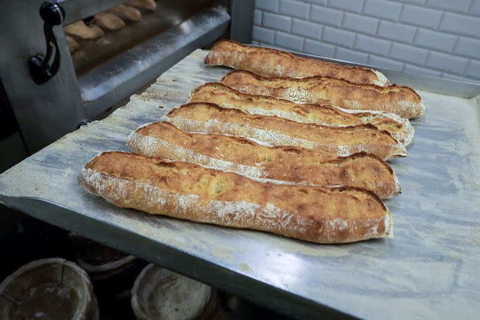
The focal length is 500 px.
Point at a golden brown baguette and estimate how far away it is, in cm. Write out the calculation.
Pixel: (235, 199)
Opposite edges: (80, 174), (390, 224)
Size in the image = √((390 - 80)² + (224 - 174)²) = 314 px
Physical size ≈ 47.0 cm
Depth = focal length · physical size / size in the image = 500 · 47.0 / 314 = 74.8 cm
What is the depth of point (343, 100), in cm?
96.7
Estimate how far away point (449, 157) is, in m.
0.887
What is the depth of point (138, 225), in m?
0.743
